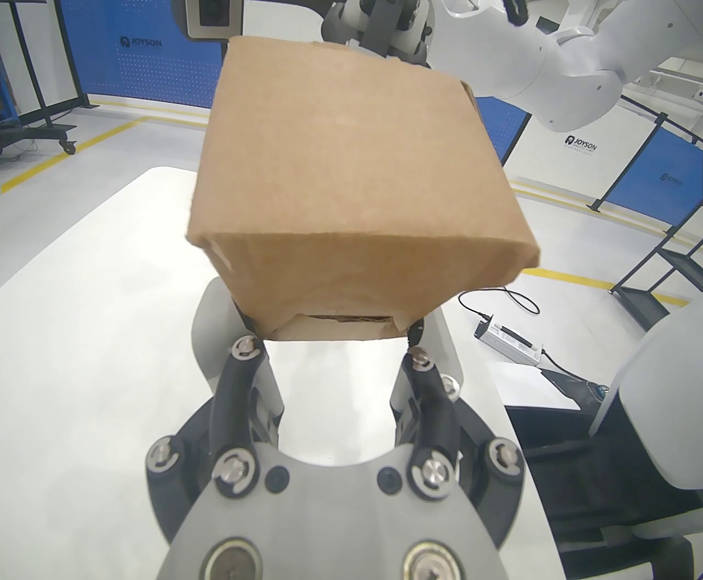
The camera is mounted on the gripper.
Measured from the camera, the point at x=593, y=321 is 1.494 meters away.
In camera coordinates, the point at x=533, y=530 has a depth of 0.213 meters.
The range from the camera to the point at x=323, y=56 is 0.075 meters.
